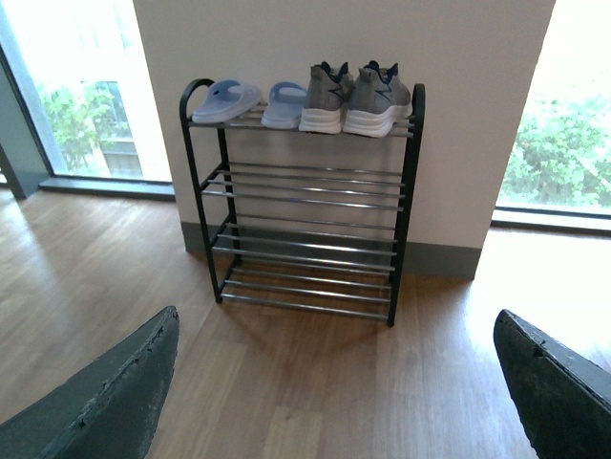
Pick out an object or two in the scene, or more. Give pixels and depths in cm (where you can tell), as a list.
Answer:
- sneakers (355, 100): 71.5 cm
- rack (310, 234)

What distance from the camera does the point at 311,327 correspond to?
3.264 ft

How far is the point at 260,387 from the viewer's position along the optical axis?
2.793 ft

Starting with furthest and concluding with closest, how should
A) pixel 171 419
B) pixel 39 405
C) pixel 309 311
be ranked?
pixel 309 311 > pixel 171 419 > pixel 39 405

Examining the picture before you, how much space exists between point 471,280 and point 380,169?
0.439m

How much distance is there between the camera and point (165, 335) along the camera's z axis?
89mm

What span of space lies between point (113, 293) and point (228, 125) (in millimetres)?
673

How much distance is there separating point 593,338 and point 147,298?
3.967ft

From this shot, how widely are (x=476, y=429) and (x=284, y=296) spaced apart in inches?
22.16

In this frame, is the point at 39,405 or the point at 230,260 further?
the point at 230,260

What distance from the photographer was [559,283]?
3.665 feet

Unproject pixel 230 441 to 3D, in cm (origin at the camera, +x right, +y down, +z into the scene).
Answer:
(-15.0, 41.4, 75.4)

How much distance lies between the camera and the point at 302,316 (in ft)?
3.364

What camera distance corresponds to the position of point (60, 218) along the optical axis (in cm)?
152.3

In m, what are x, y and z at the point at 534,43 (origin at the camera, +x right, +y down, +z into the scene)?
(0.495, -0.412, 0.815)

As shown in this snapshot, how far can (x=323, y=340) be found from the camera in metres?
0.955

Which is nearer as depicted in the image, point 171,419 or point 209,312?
point 171,419

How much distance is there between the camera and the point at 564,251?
4.119 feet
